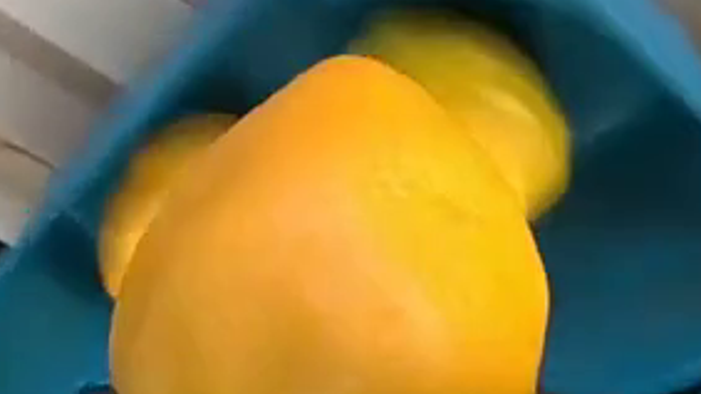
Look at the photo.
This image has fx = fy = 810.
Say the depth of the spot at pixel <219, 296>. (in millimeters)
81 millimeters

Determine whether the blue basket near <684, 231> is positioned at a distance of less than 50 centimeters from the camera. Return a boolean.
true

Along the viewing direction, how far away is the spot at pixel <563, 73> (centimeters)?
21.9 centimeters

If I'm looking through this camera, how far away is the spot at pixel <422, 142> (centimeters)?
8.9 centimeters

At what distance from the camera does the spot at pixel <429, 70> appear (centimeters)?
18.7 centimeters

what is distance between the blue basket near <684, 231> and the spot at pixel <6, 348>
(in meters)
0.189 meters

